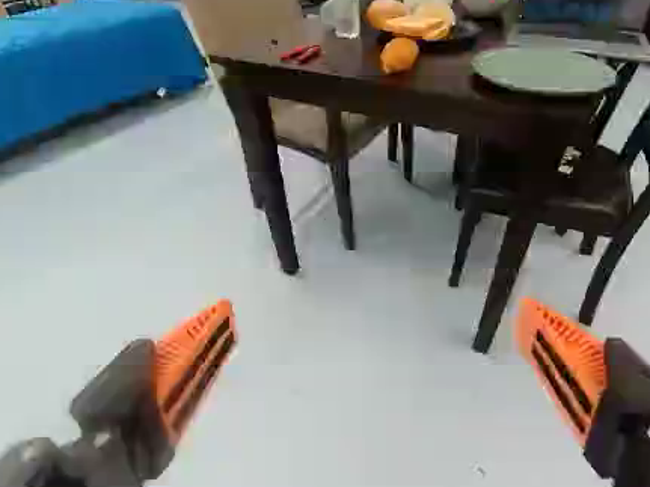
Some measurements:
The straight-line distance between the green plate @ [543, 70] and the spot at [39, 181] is 2129 millimeters.
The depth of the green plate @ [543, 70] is 607 millimeters.
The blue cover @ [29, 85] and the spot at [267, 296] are 1672 millimeters apart.
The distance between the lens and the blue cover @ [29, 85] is 1859 millimeters.
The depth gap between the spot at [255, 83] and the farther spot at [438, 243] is 485 millimeters.
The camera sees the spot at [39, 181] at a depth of 1849 millimeters.
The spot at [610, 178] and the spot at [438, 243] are 570 millimeters apart.
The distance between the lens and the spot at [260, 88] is 779 millimeters.
